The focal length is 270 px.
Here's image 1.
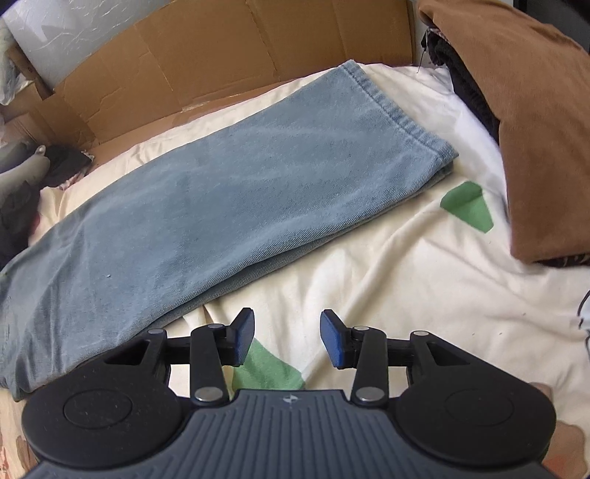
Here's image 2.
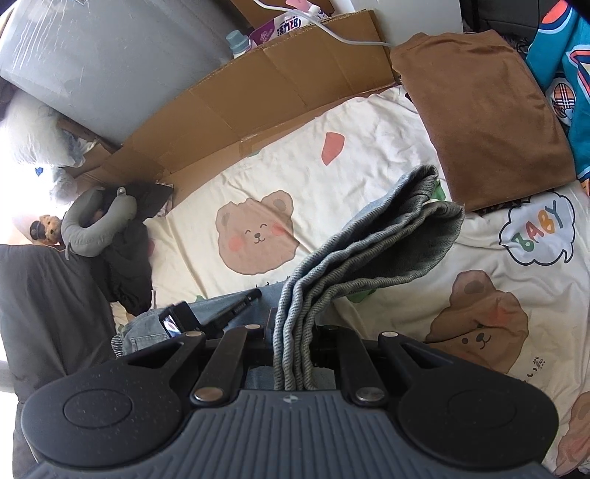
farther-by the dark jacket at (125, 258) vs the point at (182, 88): 10 centimetres
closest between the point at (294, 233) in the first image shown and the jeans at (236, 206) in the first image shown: the point at (294, 233) in the first image shown
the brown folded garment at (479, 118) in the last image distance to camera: 31 centimetres
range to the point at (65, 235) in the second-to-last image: 33 centimetres
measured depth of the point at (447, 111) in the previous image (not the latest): 25 centimetres
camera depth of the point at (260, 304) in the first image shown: 22 centimetres
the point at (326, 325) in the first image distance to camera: 12 centimetres
